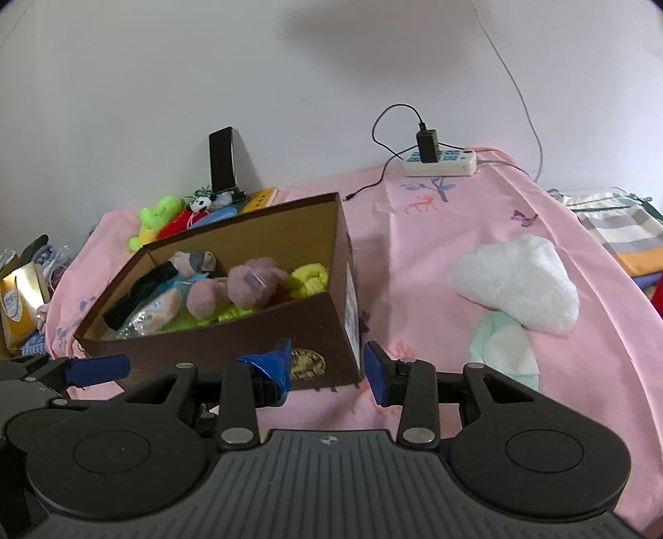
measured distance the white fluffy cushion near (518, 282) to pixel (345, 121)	22.6 in
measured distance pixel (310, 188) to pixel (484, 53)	21.7 in
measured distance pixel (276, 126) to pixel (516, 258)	24.6 in
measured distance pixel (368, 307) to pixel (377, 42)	23.3 in
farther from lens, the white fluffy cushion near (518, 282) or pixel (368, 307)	Pixel (368, 307)
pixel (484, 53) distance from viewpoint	20.7 in
